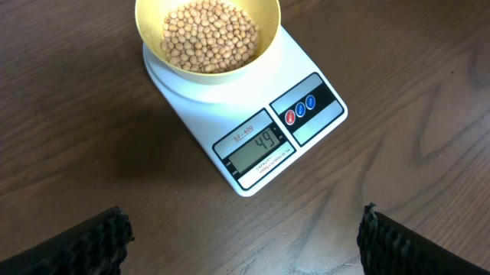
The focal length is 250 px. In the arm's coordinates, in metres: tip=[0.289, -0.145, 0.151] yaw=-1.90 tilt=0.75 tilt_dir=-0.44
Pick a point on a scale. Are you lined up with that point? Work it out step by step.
Scale: pixel (207, 108)
Where the gripper would land if lowered straight down: (230, 216)
Error right in the image ≈ -0.025 m
Error up in the image ≈ 0.101 m
Image right, in the arm's axes = (cos(yaw), sin(yaw)) = (cos(-1.90), sin(-1.90)) = (-0.323, -0.946)
Image up, in the arm's axes = (-sin(yaw), cos(yaw)) = (0.946, -0.323)
Move = error right × image right + error up × image up = -0.025 × (-0.323, -0.946) + 0.101 × (0.946, -0.323) = (0.104, -0.009) m
Goal = tip + move = (0.289, -0.145) + (0.104, -0.009) = (0.393, -0.154) m
Length of the move = √(0.104² + (-0.009)²) = 0.104 m
Lined up (within 0.02 m)? 0.104 ≥ 0.02, so no
